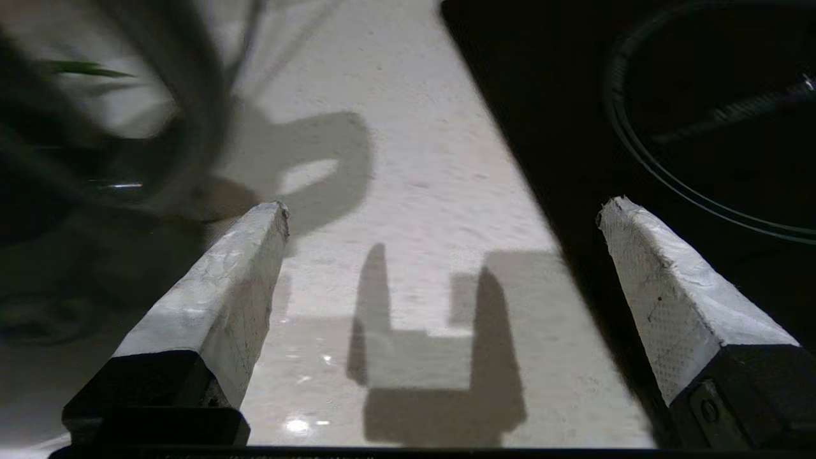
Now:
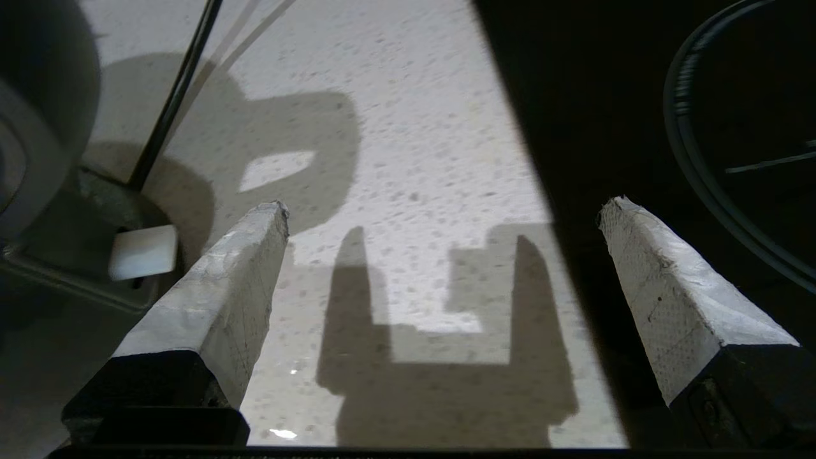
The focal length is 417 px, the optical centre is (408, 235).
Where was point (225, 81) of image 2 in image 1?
[253, 111]
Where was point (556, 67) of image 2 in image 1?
[521, 78]
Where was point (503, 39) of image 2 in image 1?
[478, 60]
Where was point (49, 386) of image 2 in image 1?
hidden
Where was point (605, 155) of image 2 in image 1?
[566, 140]
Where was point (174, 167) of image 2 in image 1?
[219, 183]
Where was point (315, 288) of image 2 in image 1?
[352, 261]
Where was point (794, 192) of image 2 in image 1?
[707, 154]
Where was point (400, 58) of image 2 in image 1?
[397, 82]
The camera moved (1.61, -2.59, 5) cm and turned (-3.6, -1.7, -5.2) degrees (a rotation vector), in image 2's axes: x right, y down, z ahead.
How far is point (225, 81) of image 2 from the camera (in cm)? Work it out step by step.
In image 1: (253, 111)
Lens distortion: small
Without the rotation = (253, 111) rotated by (3.6, 1.7, 5.2) degrees = (277, 70)
Parallax in x = 277 - 225 = 52 px
Pixels from centre = 277 - 408 = -131 px
Depth = (focal length * move right - pixels from centre * move ahead) / parallax = (417 * 1.61 - (-131) * 5) / 52 = (671.37 - (-655)) / 52 = 1326.37 / 52 = 25.5 cm
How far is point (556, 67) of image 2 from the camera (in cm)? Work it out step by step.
In image 1: (521, 78)
Lens distortion: small
Without the rotation = (521, 78) rotated by (3.6, 1.7, 5.2) degrees = (553, 58)
Parallax in y = 58 - 67 = -9 px, too small to triangulate
Estimated depth: about 21.8 cm
